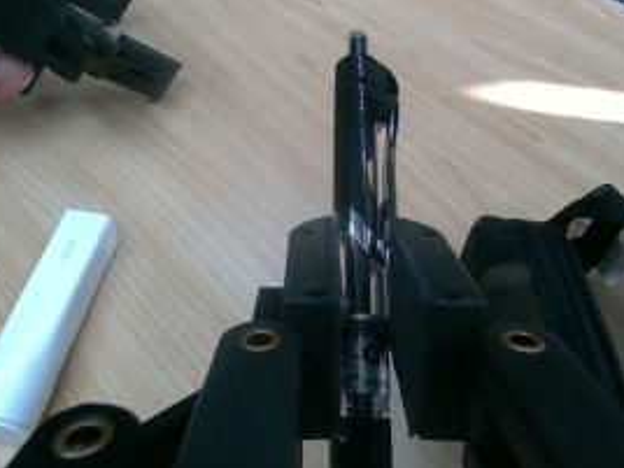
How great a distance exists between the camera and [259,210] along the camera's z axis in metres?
0.241

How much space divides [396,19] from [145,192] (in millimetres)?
218

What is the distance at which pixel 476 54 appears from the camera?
0.334 metres

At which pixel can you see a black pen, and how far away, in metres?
(366,150), 0.123 metres

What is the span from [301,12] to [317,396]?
322 mm

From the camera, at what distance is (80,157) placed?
0.833 ft

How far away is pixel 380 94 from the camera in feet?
0.451

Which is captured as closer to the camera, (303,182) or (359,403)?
(359,403)

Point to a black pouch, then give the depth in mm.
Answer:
(543, 275), 147 mm

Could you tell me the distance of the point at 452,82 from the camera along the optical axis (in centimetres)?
31.4

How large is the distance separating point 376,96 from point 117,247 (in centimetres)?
14.2

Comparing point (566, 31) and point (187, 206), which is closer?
point (187, 206)

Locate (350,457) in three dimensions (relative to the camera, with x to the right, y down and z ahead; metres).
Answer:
(0.007, 0.038, 0.086)

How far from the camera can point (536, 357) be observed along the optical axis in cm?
6.8

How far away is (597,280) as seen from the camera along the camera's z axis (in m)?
0.230

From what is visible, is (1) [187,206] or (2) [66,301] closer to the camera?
(2) [66,301]

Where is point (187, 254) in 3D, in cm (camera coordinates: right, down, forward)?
(-5.5, 0.9, 22.4)

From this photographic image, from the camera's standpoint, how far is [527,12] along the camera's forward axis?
370 millimetres

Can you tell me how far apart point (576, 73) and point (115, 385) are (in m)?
0.327
